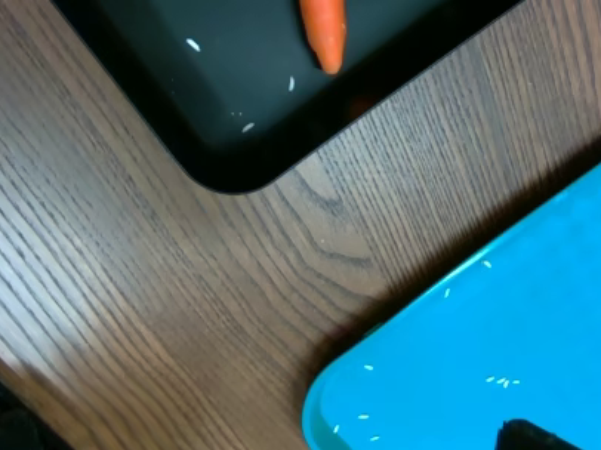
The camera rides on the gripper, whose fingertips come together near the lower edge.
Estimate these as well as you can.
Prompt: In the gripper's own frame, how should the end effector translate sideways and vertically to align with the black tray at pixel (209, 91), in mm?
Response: 25 mm to the left and 49 mm up

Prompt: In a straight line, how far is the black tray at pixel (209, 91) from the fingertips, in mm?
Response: 162 mm

